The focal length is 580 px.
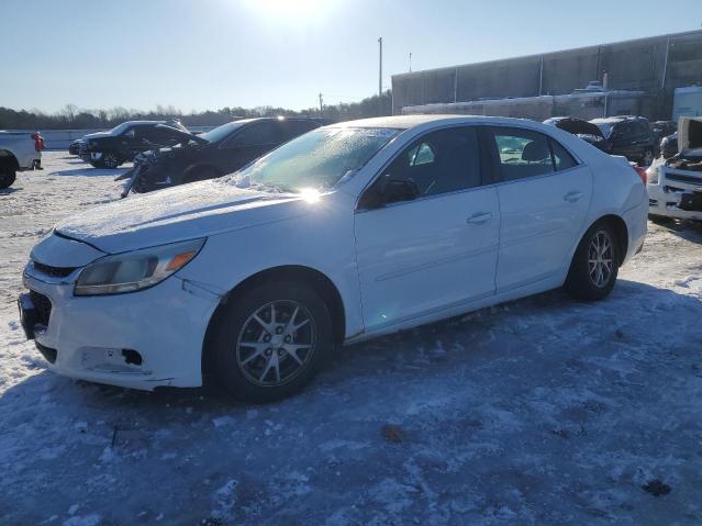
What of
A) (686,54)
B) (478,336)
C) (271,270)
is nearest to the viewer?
(271,270)

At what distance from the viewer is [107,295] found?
2.98 metres

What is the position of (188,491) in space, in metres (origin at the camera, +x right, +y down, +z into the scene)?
(-0.74, 1.03, 2.64)

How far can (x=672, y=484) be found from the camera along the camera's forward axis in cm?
264

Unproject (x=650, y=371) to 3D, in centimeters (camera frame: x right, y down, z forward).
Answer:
(194, 71, 379)

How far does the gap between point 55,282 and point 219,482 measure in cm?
138

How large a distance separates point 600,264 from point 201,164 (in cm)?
617

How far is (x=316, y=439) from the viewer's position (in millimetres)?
3030

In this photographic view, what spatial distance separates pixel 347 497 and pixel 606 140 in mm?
18143

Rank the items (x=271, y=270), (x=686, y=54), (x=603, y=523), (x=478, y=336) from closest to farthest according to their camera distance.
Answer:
(x=603, y=523) → (x=271, y=270) → (x=478, y=336) → (x=686, y=54)

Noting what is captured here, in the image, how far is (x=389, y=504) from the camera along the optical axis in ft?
8.29

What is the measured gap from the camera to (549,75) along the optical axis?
5350cm

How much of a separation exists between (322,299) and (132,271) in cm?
109

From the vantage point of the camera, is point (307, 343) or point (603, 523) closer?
point (603, 523)

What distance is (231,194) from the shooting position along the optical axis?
151 inches

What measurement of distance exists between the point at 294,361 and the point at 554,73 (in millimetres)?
56155

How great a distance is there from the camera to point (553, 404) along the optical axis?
3.37 m

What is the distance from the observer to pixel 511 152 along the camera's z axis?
4428mm

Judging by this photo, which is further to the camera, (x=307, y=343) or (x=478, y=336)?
(x=478, y=336)

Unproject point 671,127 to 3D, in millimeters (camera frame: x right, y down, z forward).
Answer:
(15049, -6340, 27411)

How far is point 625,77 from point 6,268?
170 ft

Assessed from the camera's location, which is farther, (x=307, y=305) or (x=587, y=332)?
(x=587, y=332)

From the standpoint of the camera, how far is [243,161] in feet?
30.8
